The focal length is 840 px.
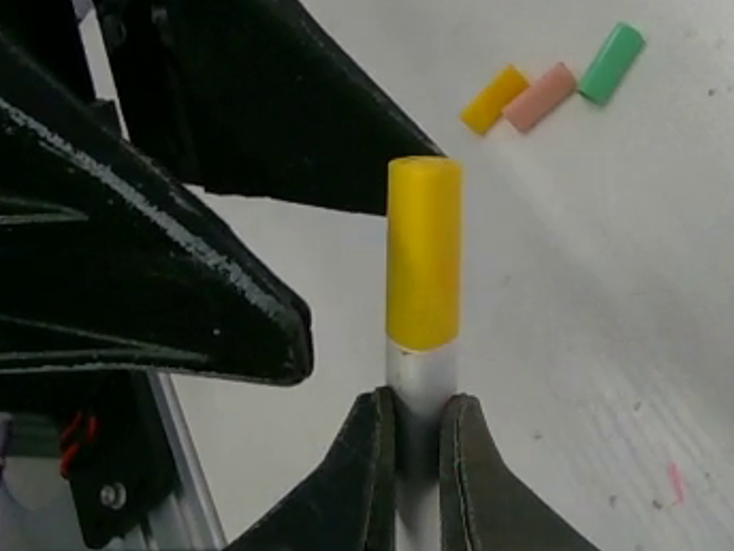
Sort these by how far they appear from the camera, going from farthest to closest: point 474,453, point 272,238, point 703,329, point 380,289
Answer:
point 272,238
point 380,289
point 703,329
point 474,453

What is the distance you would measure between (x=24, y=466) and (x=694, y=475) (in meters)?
0.40

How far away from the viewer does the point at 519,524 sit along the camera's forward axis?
8.7 cm

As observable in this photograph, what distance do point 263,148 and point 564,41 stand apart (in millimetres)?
206

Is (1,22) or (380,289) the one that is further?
(380,289)

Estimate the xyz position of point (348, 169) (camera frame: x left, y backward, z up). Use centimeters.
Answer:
(0.3, -16.1, 2.0)

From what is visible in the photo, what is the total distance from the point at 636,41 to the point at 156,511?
1.035 feet

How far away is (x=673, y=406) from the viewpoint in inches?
10.82

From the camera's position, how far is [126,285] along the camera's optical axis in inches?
4.66

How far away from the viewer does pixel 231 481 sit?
0.40m

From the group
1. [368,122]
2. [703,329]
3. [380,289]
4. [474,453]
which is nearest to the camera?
[474,453]

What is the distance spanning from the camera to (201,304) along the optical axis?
0.379ft

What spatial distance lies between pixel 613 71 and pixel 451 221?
0.21 metres

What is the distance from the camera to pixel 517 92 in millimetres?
339

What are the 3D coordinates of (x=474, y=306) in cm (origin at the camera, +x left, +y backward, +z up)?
(-4.3, -33.5, -1.2)

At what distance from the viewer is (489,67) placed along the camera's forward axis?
356mm

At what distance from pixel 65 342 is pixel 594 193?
0.23 metres

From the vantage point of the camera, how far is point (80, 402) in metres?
0.46

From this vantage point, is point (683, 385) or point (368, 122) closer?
point (368, 122)

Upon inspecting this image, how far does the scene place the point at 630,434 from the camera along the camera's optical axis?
11.12 inches

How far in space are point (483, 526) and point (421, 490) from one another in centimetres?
5.1

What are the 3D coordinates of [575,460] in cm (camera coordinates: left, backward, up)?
(-7.4, -29.4, -6.6)

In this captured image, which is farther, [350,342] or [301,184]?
[350,342]
